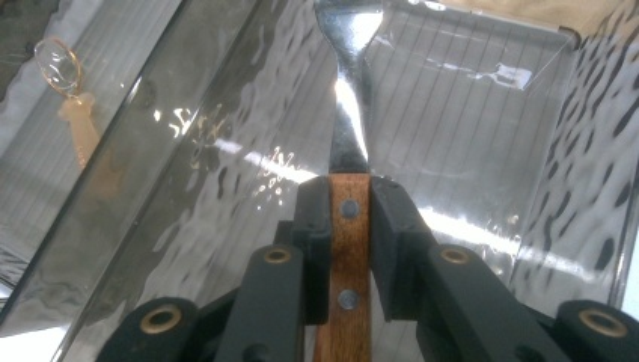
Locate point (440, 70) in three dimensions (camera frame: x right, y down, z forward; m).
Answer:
(0.075, -0.068, 0.200)

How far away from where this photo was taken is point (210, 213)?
0.543ft

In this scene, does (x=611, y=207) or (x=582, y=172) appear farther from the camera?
(x=582, y=172)

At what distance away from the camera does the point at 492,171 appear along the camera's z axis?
0.179m

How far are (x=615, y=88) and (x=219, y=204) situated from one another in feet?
0.610

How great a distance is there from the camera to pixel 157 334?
52mm

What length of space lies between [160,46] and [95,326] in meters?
0.114

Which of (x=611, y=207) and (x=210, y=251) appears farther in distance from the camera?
(x=210, y=251)

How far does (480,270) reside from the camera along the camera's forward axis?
0.063 metres

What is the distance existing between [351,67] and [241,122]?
0.287 feet

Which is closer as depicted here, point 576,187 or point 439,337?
point 439,337

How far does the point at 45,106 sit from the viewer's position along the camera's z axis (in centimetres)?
23.6

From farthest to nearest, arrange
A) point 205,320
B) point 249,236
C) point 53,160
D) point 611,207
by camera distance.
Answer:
point 53,160 > point 249,236 > point 611,207 > point 205,320

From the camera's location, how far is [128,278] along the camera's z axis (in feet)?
0.413

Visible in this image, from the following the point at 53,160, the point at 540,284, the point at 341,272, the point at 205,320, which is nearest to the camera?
the point at 205,320

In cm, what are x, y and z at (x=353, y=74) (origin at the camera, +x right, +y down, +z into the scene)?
(0.9, -2.9, 8.9)

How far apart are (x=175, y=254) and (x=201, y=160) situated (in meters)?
0.045

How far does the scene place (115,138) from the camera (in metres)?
0.135

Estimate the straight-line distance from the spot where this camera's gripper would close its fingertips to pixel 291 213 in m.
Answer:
0.081

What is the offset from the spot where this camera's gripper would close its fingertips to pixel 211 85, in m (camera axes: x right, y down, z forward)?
(-0.052, -0.045, 0.020)

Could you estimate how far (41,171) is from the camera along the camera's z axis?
0.729 feet

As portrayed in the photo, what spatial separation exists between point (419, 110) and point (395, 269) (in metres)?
0.146

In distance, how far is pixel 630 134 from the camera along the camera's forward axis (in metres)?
0.114

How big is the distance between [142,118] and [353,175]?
107 millimetres

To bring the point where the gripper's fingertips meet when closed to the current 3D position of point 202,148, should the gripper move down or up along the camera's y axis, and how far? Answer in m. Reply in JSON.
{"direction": "up", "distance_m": 0.020}

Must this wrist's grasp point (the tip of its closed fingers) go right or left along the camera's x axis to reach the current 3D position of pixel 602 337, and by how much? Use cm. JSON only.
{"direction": "right", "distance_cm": 3.5}

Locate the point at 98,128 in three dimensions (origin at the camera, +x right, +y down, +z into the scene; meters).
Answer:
(-0.151, -0.036, 0.224)
